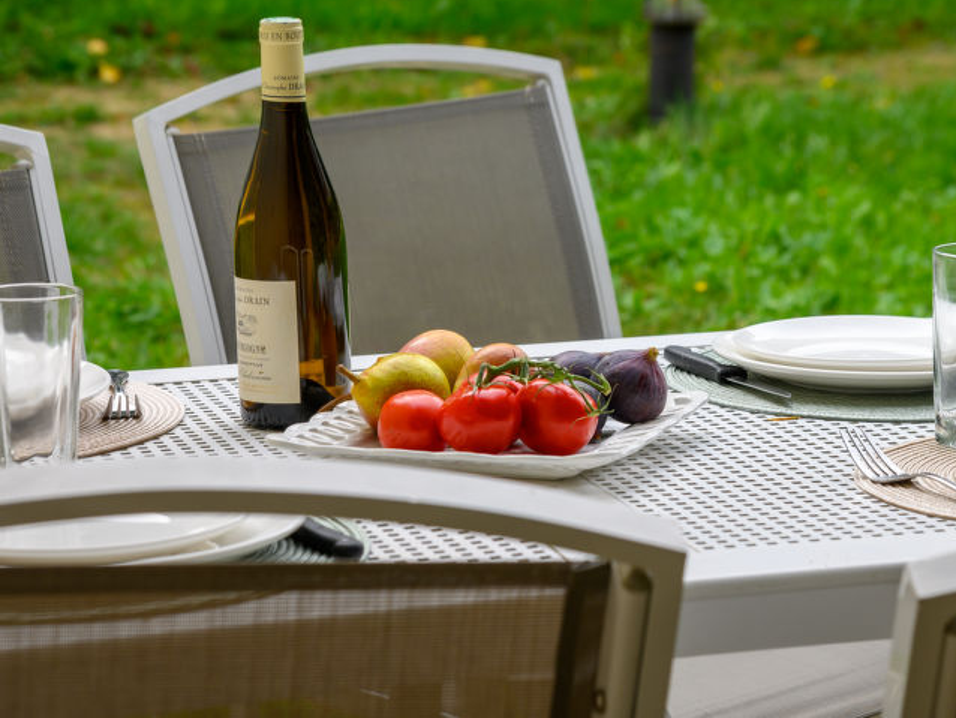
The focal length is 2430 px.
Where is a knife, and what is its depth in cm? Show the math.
Location: (719, 370)
Endpoints: (664, 351), (790, 396)
Apparent size = √((790 - 664)² + (396 - 351)²) = 134 px
True size ≈ 10.7 cm
Depth = focal length · true size / apparent size = 2430 · 10.7 / 134 = 194.0 cm
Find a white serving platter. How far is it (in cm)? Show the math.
Location: (507, 463)
Endpoints: (270, 442), (705, 400)
Apparent size = √((705 - 270)² + (442 - 400)²) = 437 px
True size ≈ 30.7 cm
Depth = focal length · true size / apparent size = 2430 · 30.7 / 437 = 170.7 cm
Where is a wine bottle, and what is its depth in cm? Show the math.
Location: (289, 254)
Endpoints: (283, 17), (292, 421)
Apparent size = √((292 - 283)² + (421 - 17)²) = 404 px
True size ≈ 30.0 cm
Depth = focal length · true size / apparent size = 2430 · 30.0 / 404 = 180.4 cm
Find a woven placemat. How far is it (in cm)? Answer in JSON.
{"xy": [850, 400], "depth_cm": 187.9}
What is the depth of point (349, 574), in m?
1.214
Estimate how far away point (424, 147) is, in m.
2.375
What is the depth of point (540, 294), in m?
2.390
